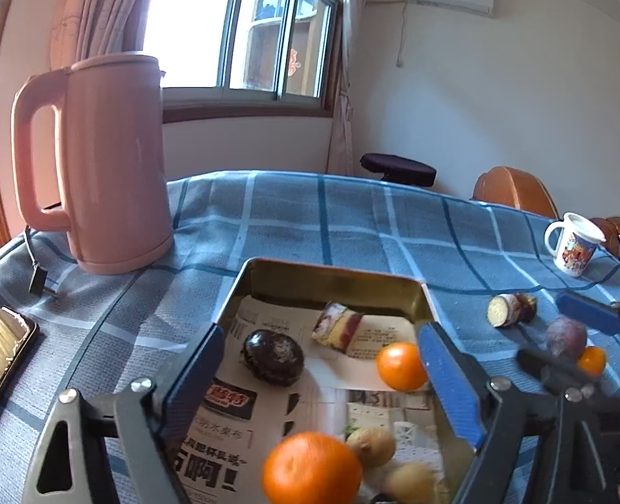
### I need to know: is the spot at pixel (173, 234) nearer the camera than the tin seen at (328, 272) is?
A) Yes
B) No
B)

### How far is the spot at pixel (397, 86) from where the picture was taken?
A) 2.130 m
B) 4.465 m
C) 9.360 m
A)

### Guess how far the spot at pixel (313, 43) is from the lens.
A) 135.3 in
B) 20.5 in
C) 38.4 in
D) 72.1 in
D)

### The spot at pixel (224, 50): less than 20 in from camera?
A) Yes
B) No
B)

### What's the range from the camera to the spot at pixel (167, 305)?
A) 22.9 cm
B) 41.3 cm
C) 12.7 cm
A)

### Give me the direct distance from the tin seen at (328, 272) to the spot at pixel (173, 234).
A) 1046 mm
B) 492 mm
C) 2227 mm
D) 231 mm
D)

